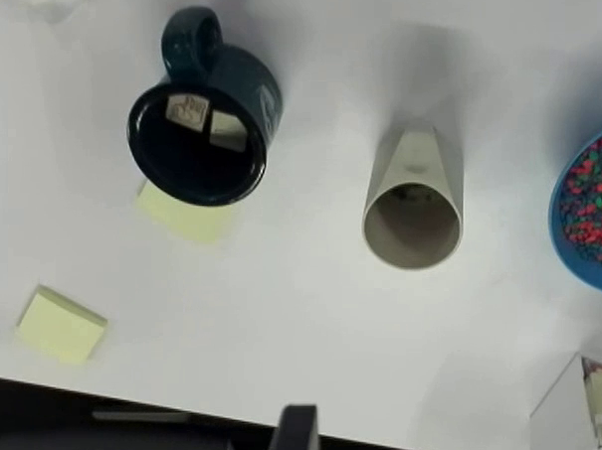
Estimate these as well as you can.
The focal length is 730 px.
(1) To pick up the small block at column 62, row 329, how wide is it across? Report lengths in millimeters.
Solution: Something like 82 millimeters.
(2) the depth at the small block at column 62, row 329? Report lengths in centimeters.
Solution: Depth: 81.1 centimeters.
